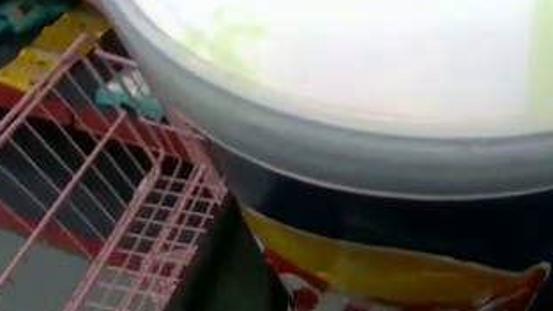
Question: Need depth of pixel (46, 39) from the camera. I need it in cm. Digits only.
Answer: 113.4

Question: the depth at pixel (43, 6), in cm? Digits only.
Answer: 120.2

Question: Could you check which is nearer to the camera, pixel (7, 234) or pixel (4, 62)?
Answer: pixel (4, 62)

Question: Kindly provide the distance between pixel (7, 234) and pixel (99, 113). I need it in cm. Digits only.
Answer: 72.9

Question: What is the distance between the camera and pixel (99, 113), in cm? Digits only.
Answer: 103.0

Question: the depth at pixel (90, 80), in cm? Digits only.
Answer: 107.6

